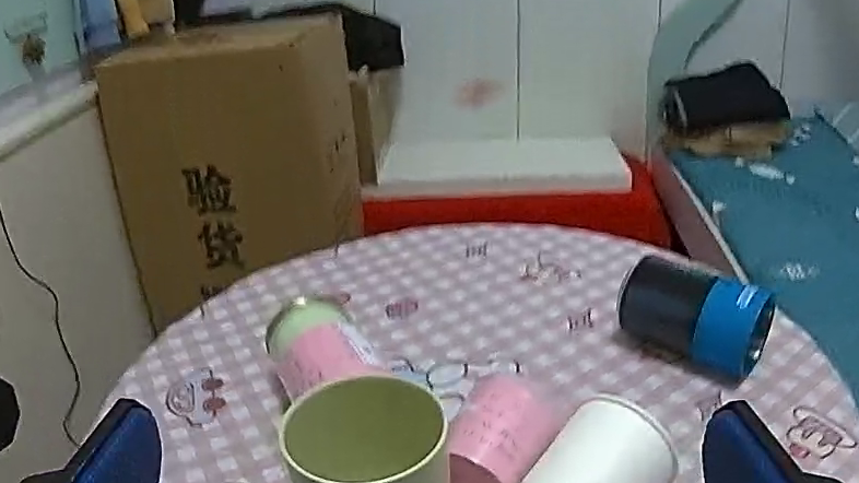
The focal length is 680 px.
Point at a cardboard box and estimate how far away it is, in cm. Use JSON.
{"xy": [374, 91], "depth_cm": 170.5}
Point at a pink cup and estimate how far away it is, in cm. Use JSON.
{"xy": [508, 422], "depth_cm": 37.0}
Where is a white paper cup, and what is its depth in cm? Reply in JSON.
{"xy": [604, 466], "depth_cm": 32.3}
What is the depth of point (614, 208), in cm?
160.5
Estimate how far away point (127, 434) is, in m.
0.10
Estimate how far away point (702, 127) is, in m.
1.59
